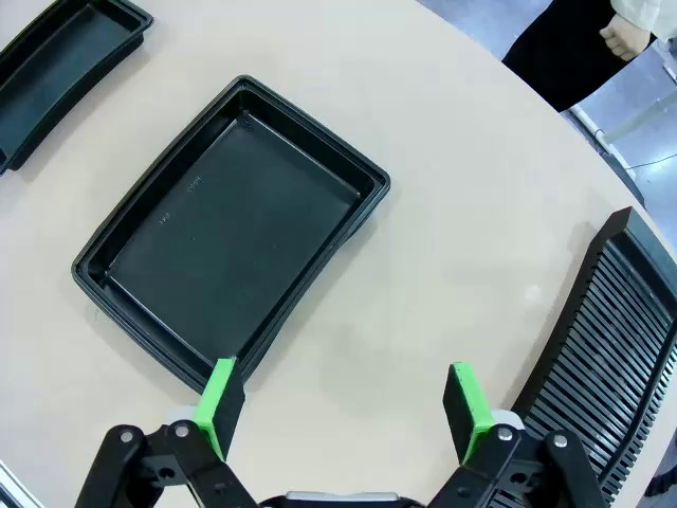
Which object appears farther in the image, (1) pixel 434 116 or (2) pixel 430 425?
(1) pixel 434 116

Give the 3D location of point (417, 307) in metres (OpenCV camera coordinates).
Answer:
(0.059, 0.031, 0.275)

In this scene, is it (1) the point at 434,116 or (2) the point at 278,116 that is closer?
(2) the point at 278,116

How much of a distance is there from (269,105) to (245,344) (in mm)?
170

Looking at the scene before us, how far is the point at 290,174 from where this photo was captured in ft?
0.903

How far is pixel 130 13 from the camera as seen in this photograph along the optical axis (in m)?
0.252

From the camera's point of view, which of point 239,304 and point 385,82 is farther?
point 385,82

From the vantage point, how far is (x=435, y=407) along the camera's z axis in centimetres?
26.5

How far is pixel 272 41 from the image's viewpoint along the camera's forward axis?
0.292 metres

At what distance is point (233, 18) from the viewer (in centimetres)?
29.1

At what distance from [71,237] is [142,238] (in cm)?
6.5

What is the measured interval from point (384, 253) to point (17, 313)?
0.301 metres

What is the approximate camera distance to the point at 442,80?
311 millimetres

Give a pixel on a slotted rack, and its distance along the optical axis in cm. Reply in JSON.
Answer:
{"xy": [618, 339], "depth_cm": 27.6}

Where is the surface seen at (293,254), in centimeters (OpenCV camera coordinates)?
(-3.1, -0.8, 26.6)

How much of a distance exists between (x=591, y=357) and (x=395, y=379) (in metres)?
0.178

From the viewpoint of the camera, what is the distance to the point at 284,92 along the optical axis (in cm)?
28.5

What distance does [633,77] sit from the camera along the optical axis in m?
1.562
